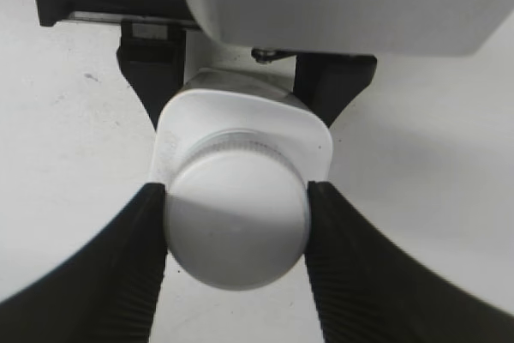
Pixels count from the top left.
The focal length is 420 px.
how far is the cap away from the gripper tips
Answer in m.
0.015m

